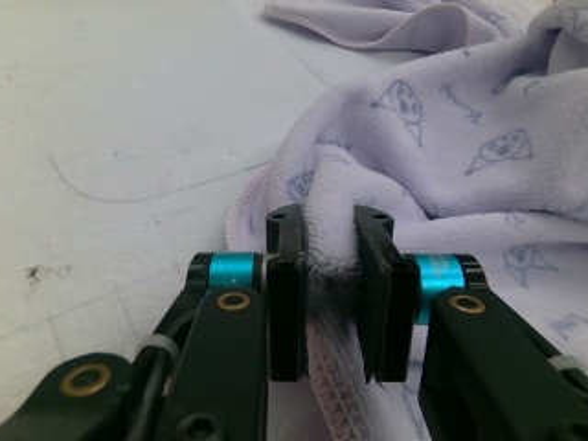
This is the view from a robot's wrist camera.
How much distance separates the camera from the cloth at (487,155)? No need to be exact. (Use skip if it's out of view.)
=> About 6 in.
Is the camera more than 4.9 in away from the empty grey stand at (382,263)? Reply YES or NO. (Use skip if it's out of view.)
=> skip
